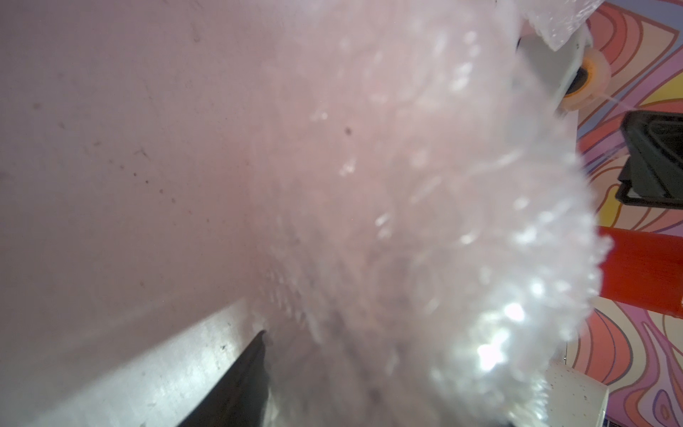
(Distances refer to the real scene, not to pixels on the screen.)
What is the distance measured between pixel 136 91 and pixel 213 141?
0.083 feet

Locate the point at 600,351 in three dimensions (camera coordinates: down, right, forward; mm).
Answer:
(295, 576, 530)

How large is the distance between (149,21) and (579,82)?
321 millimetres

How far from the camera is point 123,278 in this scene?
8.3 cm

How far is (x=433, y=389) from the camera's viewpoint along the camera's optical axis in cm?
8.3

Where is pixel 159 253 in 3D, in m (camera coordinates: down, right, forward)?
(0.015, -0.067, 0.088)

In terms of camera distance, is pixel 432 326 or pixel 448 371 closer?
pixel 448 371

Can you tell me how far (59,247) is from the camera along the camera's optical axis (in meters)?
0.073

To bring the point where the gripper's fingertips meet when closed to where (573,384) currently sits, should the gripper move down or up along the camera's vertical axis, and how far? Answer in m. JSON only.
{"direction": "down", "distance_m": 0.130}

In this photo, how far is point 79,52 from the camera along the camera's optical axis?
0.070 m

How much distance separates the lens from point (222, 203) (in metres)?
0.098

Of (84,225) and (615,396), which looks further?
(615,396)

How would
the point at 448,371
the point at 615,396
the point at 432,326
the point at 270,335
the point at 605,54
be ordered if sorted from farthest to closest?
the point at 615,396 > the point at 605,54 > the point at 432,326 > the point at 270,335 > the point at 448,371

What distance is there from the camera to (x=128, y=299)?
85 mm

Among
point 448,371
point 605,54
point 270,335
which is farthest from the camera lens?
point 605,54

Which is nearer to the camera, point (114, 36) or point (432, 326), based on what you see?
point (114, 36)

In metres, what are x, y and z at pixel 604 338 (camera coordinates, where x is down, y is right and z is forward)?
(0.262, 0.574, 0.519)

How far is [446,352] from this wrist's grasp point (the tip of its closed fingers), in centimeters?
4.7

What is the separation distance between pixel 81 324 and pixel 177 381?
0.133 feet

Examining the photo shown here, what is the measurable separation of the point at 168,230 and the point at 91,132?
36 mm

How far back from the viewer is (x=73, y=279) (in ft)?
0.249

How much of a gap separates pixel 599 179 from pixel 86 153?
0.685 metres

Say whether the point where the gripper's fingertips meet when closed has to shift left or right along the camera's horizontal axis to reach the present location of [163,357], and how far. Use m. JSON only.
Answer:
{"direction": "left", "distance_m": 0.070}

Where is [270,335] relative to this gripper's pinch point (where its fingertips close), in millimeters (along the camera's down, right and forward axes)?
(0, -31, 7)

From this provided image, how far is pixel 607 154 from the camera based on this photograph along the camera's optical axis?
1.430ft

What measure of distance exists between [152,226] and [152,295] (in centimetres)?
2.5

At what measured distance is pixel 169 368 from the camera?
9.5cm
